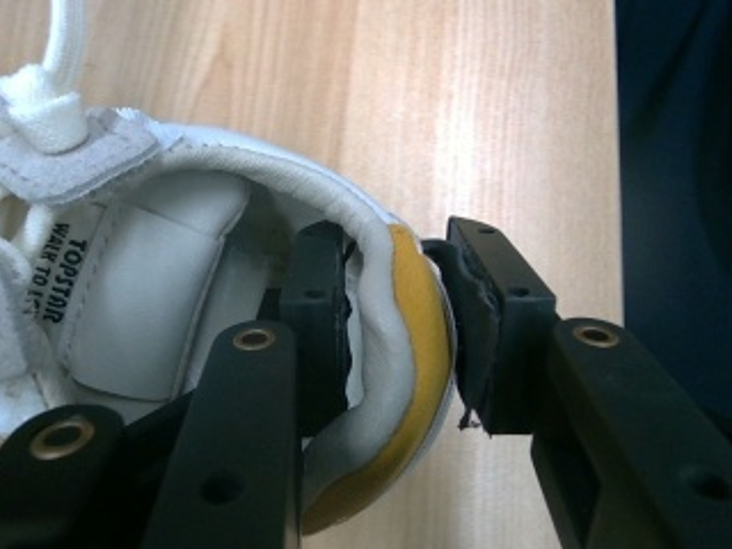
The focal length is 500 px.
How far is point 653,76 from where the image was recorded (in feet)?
0.748

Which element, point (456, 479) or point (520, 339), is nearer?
point (520, 339)

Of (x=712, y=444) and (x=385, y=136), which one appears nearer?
(x=712, y=444)

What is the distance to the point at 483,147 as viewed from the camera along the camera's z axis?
0.148m

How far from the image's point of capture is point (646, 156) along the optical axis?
0.726 ft

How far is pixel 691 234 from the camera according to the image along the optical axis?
8.33 inches

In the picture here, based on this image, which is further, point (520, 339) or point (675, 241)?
point (675, 241)

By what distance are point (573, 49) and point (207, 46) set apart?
0.113m

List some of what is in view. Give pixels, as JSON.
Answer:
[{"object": "shoe", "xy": [152, 284]}]

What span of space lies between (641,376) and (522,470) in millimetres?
78

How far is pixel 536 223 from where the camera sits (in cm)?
14.5

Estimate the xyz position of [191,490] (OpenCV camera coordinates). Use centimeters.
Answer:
(-1.8, 2.2, 5.1)

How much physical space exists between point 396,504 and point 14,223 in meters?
0.109

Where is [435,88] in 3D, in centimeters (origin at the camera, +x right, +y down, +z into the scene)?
(2.1, -5.6, 15.0)

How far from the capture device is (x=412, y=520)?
130 millimetres

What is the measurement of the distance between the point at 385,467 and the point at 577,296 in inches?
3.41

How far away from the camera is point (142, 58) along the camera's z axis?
0.478 ft

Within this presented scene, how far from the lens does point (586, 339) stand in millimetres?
75
